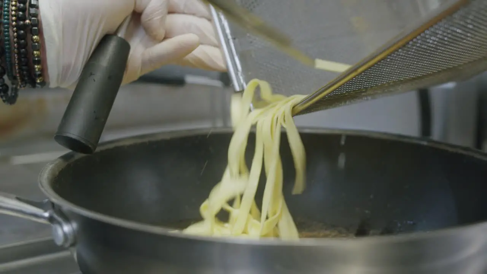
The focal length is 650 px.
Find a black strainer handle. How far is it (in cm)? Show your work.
Position in the image: (94, 96)
Edge pixels: (71, 150), (118, 36)
Span in the image = sqrt((118 - 71)**2 + (150 - 36)**2) = 123 px
Actual span ~ 11.0 cm
Depth = focal length * actual span / span in the image = 650 * 11.0 / 123 = 58.1 cm
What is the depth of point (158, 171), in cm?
69.7
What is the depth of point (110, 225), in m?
0.464
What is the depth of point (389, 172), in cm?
70.2
